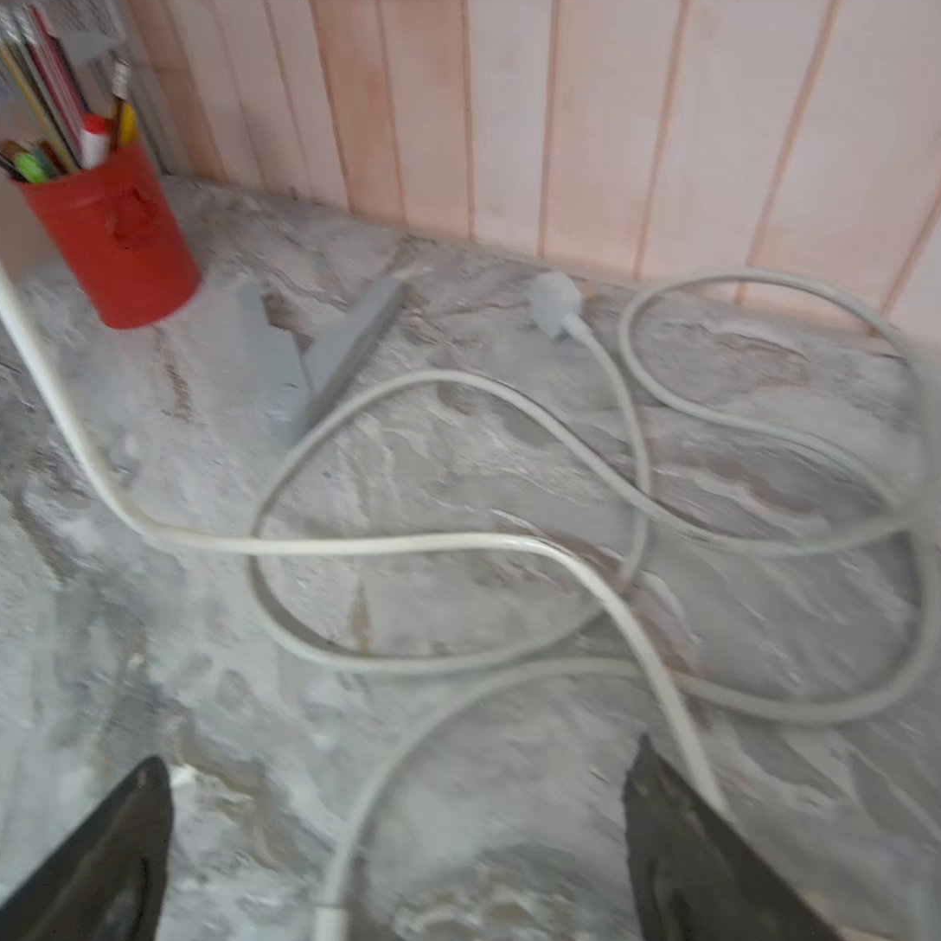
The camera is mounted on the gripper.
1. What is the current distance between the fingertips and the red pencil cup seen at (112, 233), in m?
0.433 metres in a straight line.
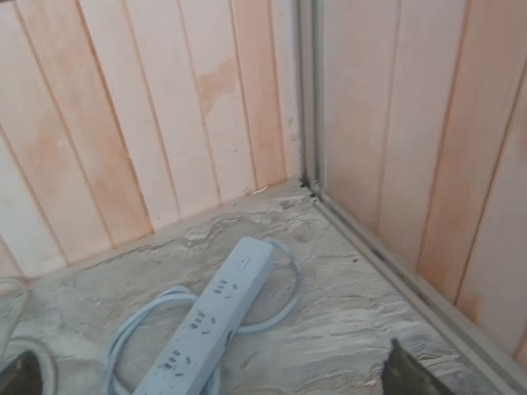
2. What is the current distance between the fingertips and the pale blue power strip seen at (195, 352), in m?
0.258 metres in a straight line.
